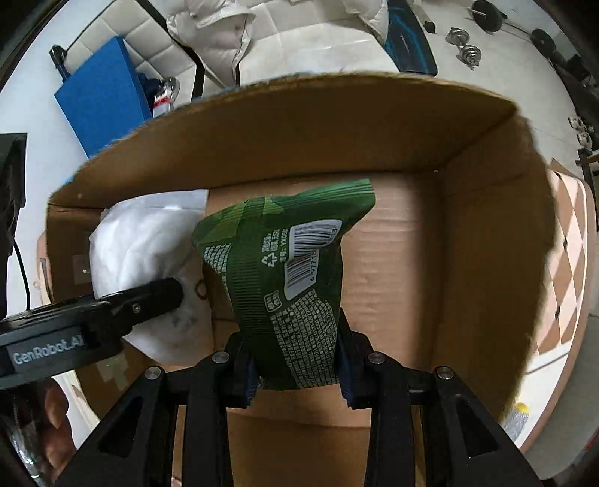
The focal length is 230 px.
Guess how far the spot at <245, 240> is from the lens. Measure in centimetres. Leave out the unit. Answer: 8.0
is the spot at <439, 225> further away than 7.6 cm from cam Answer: Yes
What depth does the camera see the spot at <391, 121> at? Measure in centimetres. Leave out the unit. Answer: 8.3
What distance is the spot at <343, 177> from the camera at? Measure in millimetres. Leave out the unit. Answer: 160
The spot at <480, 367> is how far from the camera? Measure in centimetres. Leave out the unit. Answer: 8.8
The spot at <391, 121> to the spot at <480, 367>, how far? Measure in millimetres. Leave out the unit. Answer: 137
